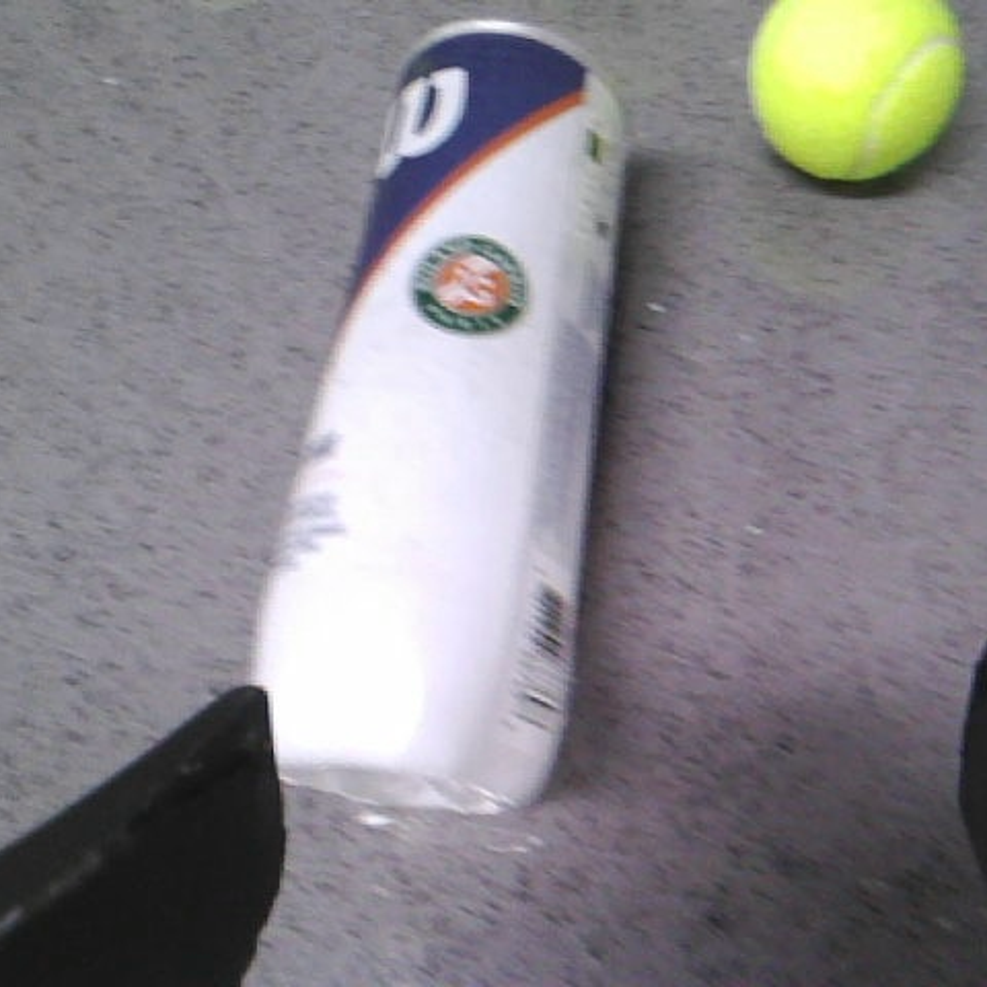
Prompt: Is the tennis can at 424,585 left or right of the robot hand?
A: left B: right
Response: A

Prompt: How far does the arm still need to advance before the fingertips are even with the tennis can at 424,585?
A: 10 cm B: 18 cm
Response: A

